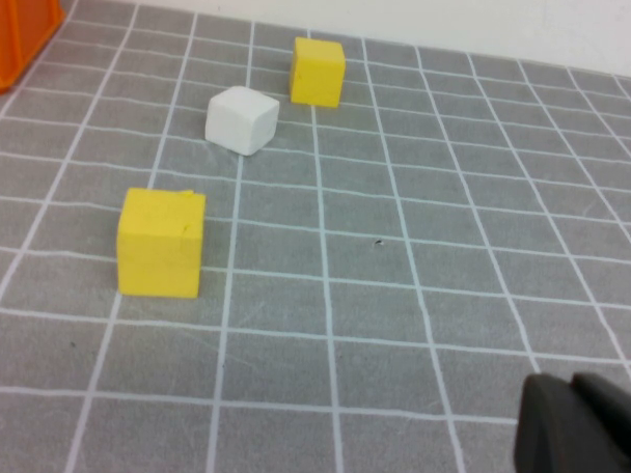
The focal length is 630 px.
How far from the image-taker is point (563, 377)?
29.6cm

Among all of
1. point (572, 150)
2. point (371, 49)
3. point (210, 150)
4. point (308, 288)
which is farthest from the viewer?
point (371, 49)

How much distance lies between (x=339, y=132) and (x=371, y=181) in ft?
0.19

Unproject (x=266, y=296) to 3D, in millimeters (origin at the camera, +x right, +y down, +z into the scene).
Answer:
(-24, 29, 304)

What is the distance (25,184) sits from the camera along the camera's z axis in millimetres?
338

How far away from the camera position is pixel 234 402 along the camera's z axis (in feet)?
0.83

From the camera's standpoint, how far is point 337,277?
322mm

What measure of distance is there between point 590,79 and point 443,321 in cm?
39.9

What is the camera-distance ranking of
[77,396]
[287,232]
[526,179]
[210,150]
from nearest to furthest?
[77,396], [287,232], [210,150], [526,179]

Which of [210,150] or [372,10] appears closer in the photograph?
[210,150]

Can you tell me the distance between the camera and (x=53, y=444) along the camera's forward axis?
22.7cm

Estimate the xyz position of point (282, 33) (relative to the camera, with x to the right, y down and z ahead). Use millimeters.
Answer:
(-29, -178, 561)

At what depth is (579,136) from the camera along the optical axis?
502 millimetres

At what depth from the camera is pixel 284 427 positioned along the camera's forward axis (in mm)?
248

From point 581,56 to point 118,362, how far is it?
53.9 centimetres

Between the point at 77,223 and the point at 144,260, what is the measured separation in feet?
0.22

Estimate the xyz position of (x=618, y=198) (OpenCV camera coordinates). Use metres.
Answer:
(0.207, -0.026, 0.435)

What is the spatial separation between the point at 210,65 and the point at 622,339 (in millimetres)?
342

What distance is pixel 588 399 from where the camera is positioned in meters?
0.10

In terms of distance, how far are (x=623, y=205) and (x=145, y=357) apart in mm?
331

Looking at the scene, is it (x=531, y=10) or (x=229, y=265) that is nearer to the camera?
(x=229, y=265)

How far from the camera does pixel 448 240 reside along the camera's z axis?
36.4cm

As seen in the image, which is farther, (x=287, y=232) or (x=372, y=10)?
(x=372, y=10)
